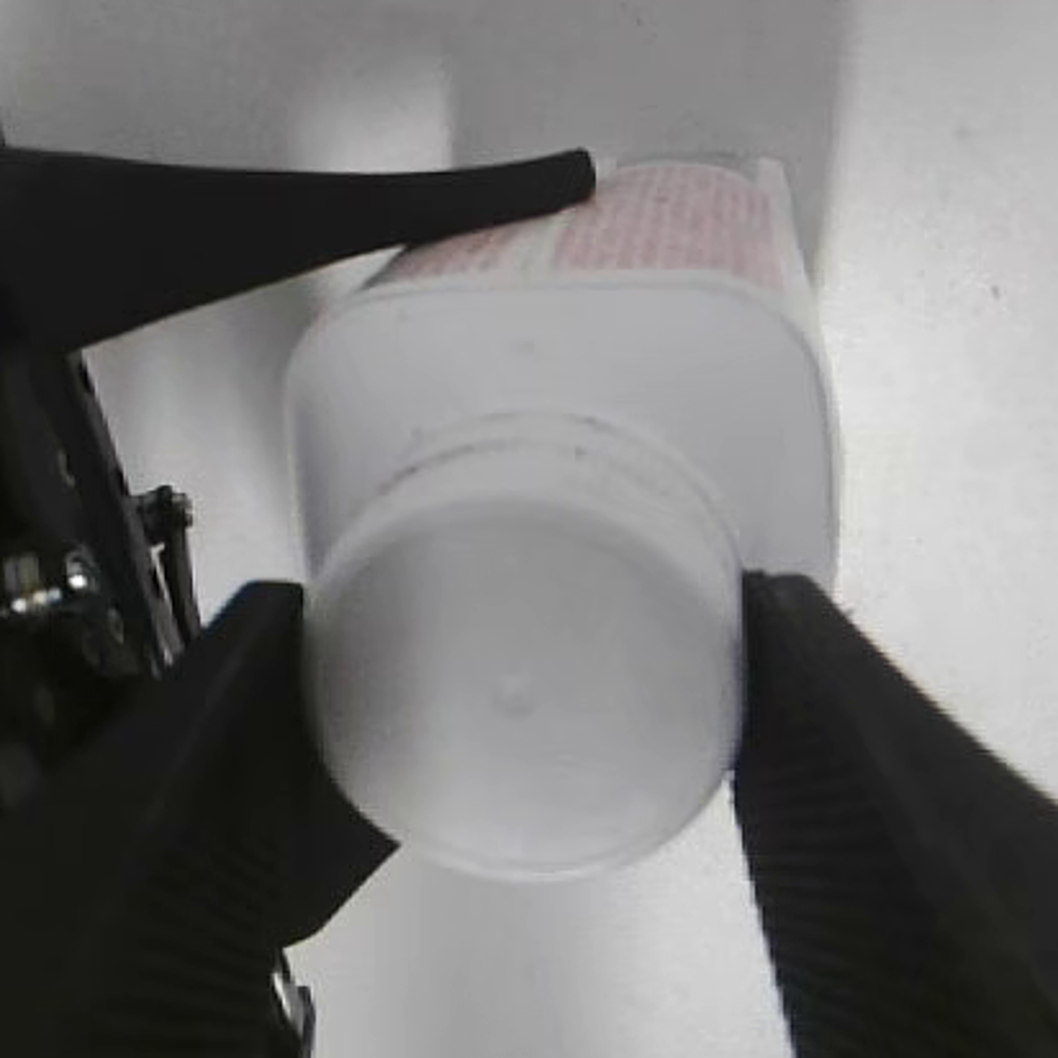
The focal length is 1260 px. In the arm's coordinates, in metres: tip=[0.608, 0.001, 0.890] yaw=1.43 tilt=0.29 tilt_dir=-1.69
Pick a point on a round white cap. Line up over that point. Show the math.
Round white cap: pixel (522, 699)
Going straight down, the gripper lands at: (527, 671)
Offset right in the image: about 0.003 m
Offset up in the image: about 0.007 m, after correcting for the viewing angle (in raw pixels, the point is below the landing spot)
Image right, in the arm's axes = (cos(yaw), sin(yaw)) = (cos(1.43), sin(1.43)) = (0.140, 0.990)
Image up, in the arm's axes = (-sin(yaw), cos(yaw)) = (-0.990, 0.140)
Move = offset right * image right + offset up * image up = 0.003 * (0.140, 0.990) + 0.007 * (-0.990, 0.140) = (-0.007, 0.004) m
Goal = tip + move = (0.608, 0.001) + (-0.007, 0.004) = (0.601, 0.005) m
Distance to move = sqrt((-0.007)^2 + 0.004^2) = 0.008 m
Lined up before the move (within 0.02 m)? 0.008 < 0.02, so yes
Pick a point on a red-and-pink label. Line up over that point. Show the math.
Red-and-pink label: pixel (661, 229)
Going straight down, the gripper lands at: (527, 671)
Offset right in the image: about 0.004 m
Offset up in the image: about 0.034 m
Image right, in the arm's axes = (cos(yaw), sin(yaw)) = (cos(1.43), sin(1.43)) = (0.140, 0.990)
Image up, in the arm's axes = (-sin(yaw), cos(yaw)) = (-0.990, 0.140)
Move = offset right * image right + offset up * image up = 0.004 * (0.140, 0.990) + 0.034 * (-0.990, 0.140) = (-0.033, 0.009) m
Goal = tip + move = (0.608, 0.001) + (-0.033, 0.009) = (0.575, 0.010) m
Distance to move = sqrt((-0.033)^2 + 0.009^2) = 0.034 m
Lined up before the move (within 0.02 m)? 0.034 >= 0.02, so no
